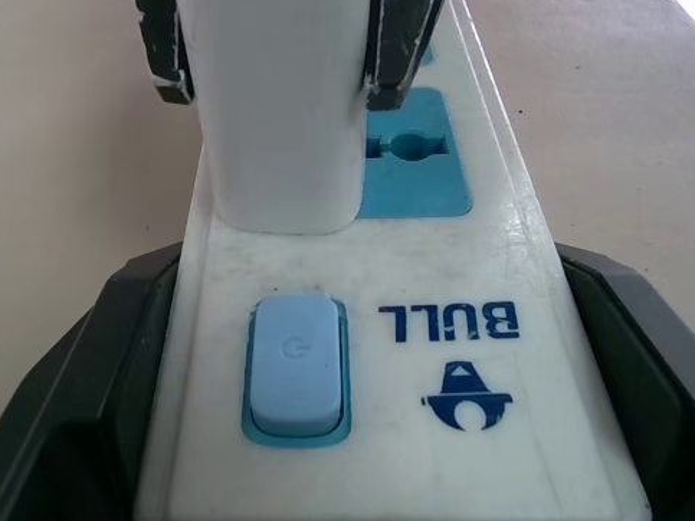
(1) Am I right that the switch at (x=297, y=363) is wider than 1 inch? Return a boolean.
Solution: False
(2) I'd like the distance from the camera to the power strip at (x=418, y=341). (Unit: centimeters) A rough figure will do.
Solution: The camera is 8 centimeters from the power strip at (x=418, y=341).
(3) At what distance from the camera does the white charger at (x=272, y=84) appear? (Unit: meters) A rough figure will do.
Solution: The camera is 0.07 meters from the white charger at (x=272, y=84).
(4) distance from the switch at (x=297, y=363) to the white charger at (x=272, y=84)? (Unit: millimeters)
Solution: Roughly 35 millimeters.
